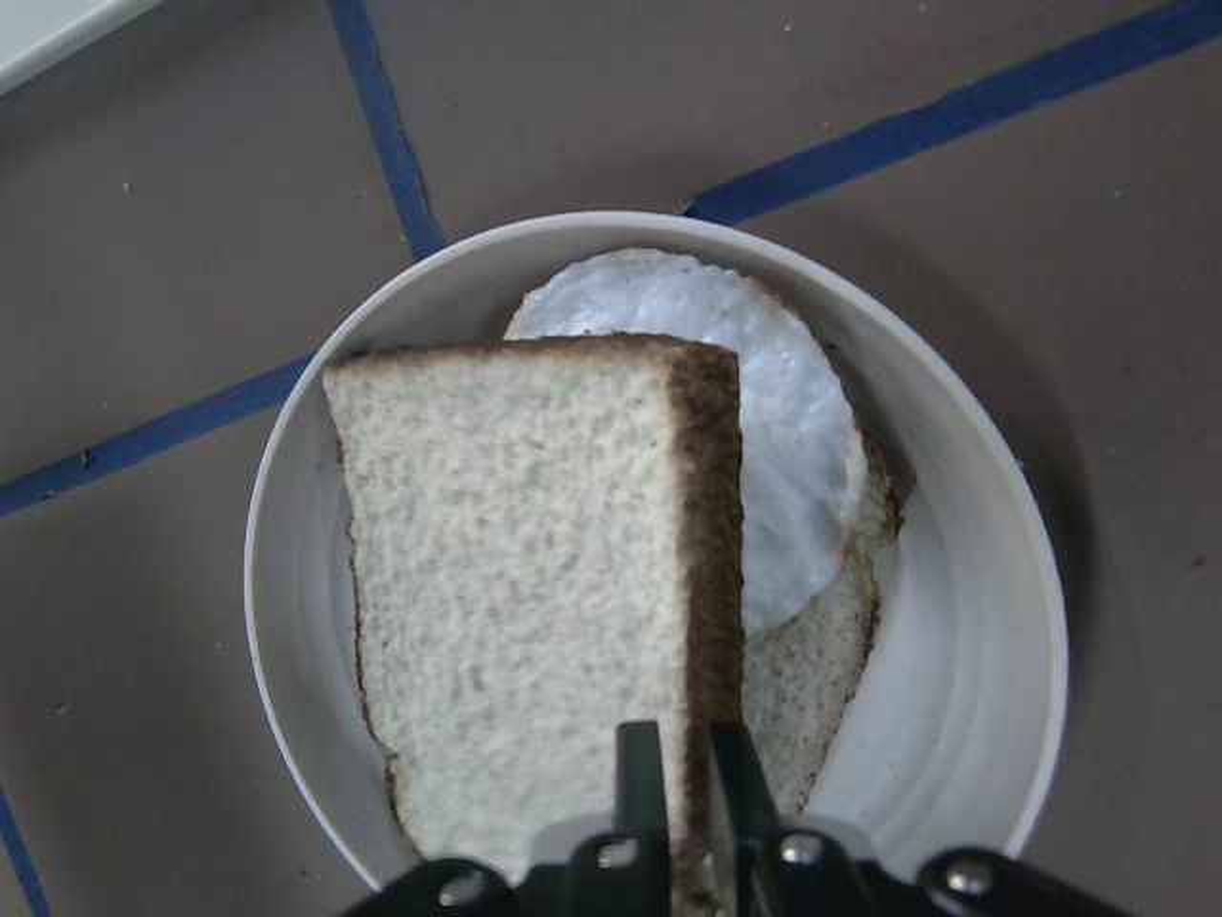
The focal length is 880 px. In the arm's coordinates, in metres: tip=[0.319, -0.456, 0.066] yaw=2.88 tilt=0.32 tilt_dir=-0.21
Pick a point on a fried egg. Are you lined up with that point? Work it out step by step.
Fried egg: at (776, 423)
Going straight down, the gripper lands at: (692, 765)
Gap right in the picture ≈ 0.011 m
Gap up in the picture ≈ 0.063 m
Picture right, in the arm's axes = (cos(yaw), sin(yaw)) = (cos(2.88), sin(2.88)) = (-0.966, 0.259)
Picture up, in the arm's axes = (-sin(yaw), cos(yaw)) = (-0.259, -0.966)
Move = gap right × picture right + gap up × picture up = 0.011 × (-0.966, 0.259) + 0.063 × (-0.259, -0.966) = (-0.027, -0.058) m
Goal = tip + move = (0.319, -0.456) + (-0.027, -0.058) = (0.292, -0.514) m
Length of the move = √((-0.027)² + (-0.058)²) = 0.064 m
Lined up (within 0.02 m)? 0.064 ≥ 0.02, so no
